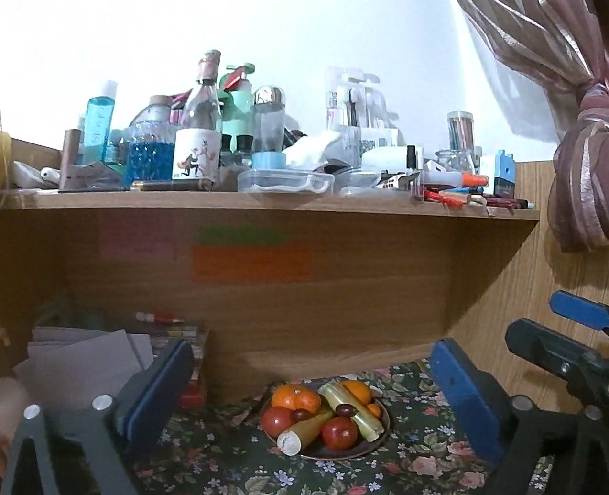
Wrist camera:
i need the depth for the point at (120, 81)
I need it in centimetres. Roughly 39.7 centimetres from the viewpoint.
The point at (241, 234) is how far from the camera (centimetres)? That's 48.0 centimetres.
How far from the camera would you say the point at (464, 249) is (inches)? Somewhere near 21.4 inches.
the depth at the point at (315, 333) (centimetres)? I'd estimate 53.4 centimetres.
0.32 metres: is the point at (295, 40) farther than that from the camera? yes
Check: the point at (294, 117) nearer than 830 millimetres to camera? yes
